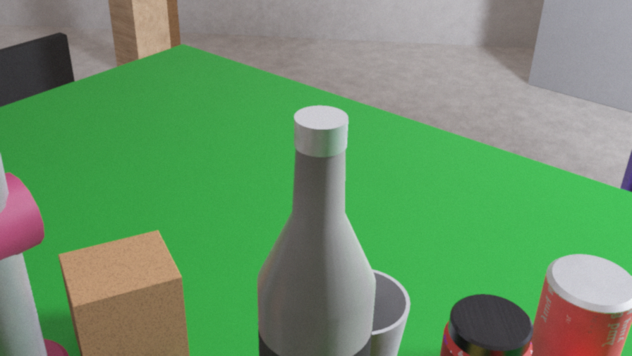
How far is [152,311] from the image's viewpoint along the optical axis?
1.913 feet

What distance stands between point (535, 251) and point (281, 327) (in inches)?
17.87

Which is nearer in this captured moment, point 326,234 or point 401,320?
point 326,234

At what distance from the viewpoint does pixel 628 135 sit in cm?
264.3

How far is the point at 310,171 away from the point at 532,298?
0.421m

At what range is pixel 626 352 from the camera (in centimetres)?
64.6

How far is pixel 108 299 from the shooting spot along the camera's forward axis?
55.6 cm

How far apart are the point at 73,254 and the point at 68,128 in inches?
18.21

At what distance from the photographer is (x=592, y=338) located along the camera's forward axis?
1.805 ft

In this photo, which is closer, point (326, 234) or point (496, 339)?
point (326, 234)

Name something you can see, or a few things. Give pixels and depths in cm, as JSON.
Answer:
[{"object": "bottle", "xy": [317, 255], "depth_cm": 39.9}, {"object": "box", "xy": [126, 298], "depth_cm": 56.4}]

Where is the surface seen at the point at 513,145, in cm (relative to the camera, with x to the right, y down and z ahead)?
(73.6, -12.0, 255.0)

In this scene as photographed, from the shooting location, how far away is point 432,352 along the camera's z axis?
0.640 m

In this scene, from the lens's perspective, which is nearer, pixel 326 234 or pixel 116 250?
pixel 326 234

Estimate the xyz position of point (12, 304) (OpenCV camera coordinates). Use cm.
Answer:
(-22.7, 9.4, 51.0)

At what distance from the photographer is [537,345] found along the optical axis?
59.3cm

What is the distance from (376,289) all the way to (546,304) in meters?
0.143

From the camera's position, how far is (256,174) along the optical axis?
914 mm
